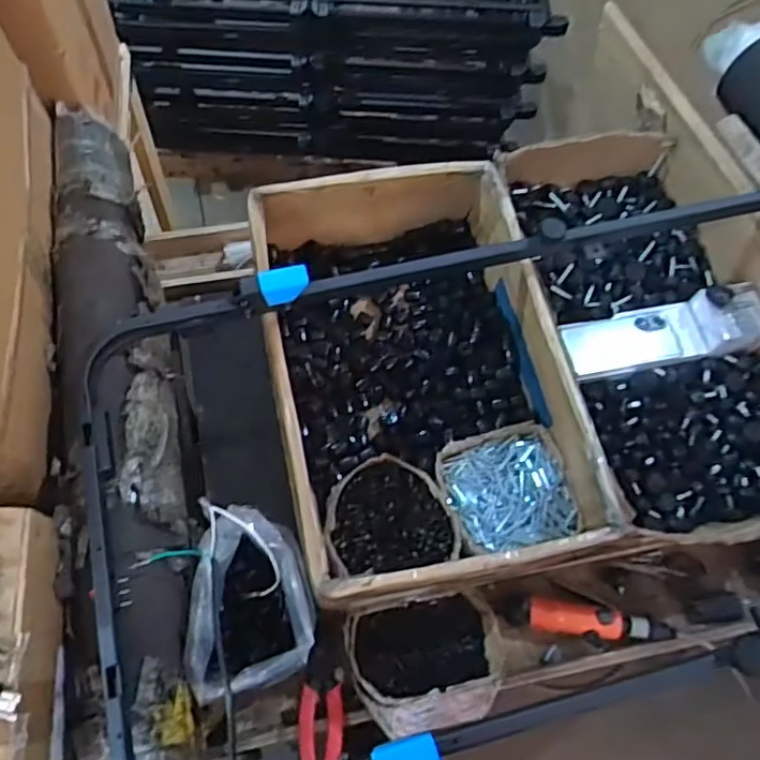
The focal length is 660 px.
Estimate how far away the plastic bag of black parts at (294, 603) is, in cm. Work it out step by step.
Opposite edges: (234, 505), (213, 703)
Physical size ≈ 22.2 cm
Apparent size = √((234 − 213)² + (703 − 505)²) = 199 px
Depth = focal length × physical size ÷ apparent size = 660 × 22.2 ÷ 199 = 73.6 cm
